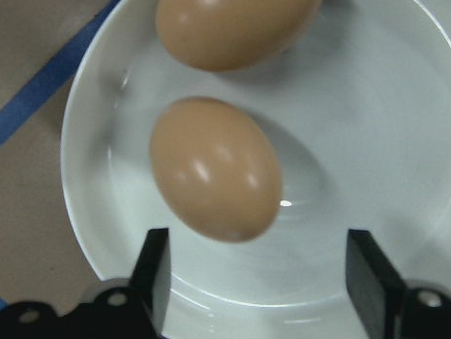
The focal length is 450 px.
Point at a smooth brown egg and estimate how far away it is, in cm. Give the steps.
Pixel: (214, 160)
Endpoints: (161, 114), (271, 224)
Apparent size = sqrt((271 - 161)^2 + (224 - 114)^2) = 156 px
Actual size: about 5.6 cm
Depth = focal length * actual size / apparent size = 450 * 5.6 / 156 = 16.2 cm
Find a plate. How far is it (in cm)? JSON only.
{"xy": [388, 111], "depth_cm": 18.6}
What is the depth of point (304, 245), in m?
0.199
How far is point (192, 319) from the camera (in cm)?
19.7
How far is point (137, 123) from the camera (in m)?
0.178
